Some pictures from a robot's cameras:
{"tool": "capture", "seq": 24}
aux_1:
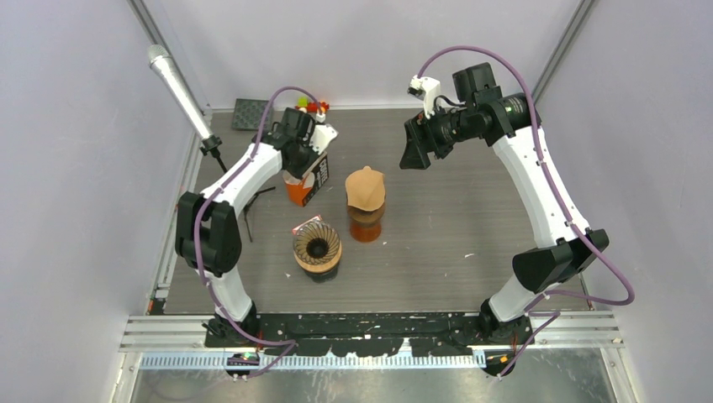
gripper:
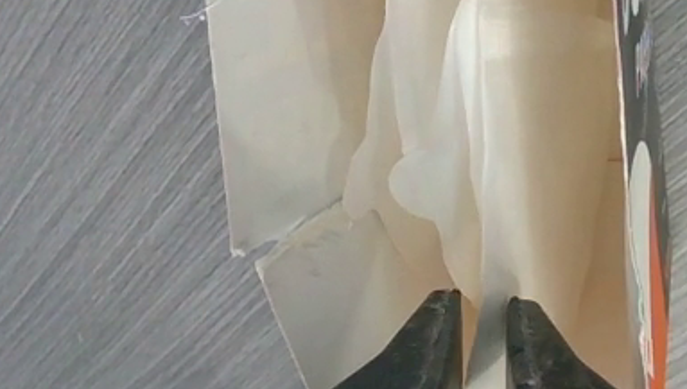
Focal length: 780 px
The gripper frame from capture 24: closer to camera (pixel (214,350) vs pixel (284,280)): pixel (284,280)
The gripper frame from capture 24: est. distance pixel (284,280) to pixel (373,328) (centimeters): 2
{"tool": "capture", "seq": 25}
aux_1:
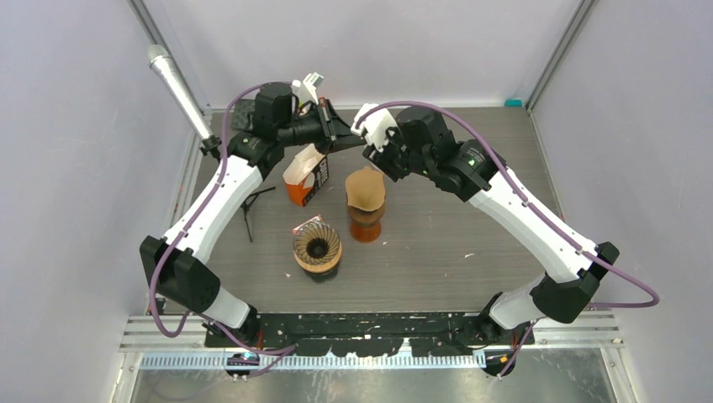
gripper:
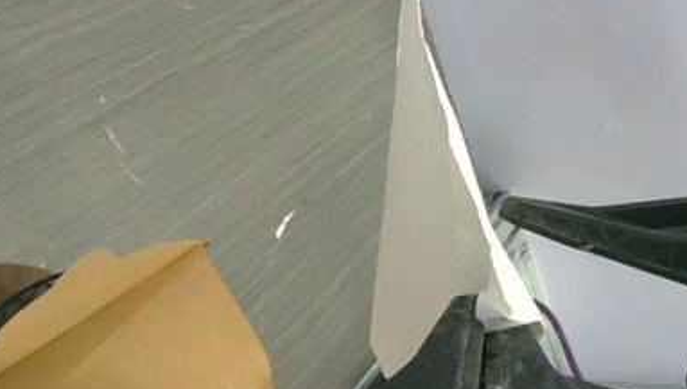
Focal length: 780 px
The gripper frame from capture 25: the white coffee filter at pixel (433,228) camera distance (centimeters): 16
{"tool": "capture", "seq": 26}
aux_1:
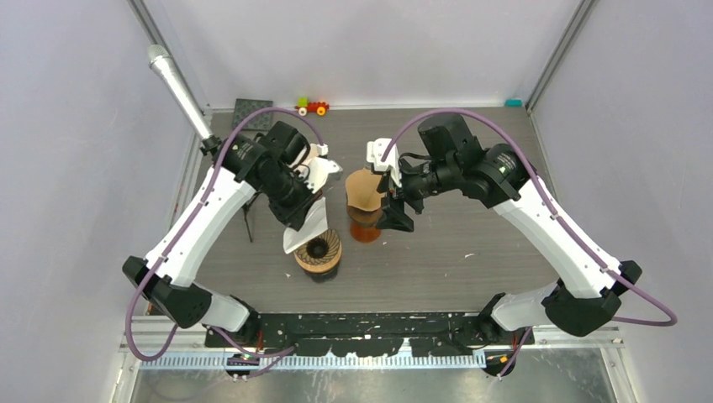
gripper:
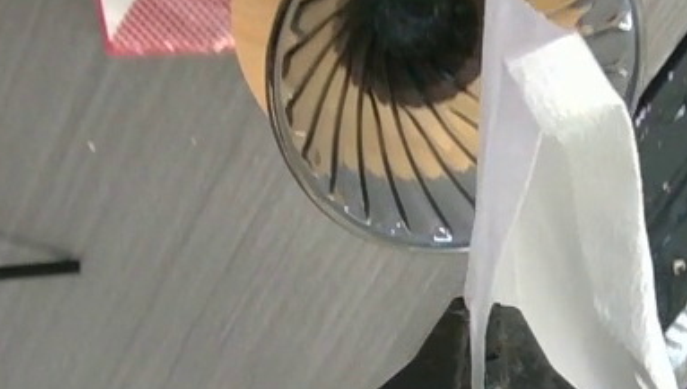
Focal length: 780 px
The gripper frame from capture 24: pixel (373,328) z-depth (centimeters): 16
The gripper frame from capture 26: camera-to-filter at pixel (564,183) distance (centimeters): 13
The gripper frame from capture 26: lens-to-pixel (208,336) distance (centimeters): 44
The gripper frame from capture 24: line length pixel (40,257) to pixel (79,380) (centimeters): 6
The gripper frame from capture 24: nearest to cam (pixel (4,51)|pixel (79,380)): pixel (4,51)
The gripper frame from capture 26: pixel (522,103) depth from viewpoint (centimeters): 13
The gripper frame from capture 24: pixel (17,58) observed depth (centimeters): 32
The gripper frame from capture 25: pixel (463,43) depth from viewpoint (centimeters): 80
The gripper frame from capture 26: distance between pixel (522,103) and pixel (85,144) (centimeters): 30
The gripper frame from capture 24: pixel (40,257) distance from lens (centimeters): 36
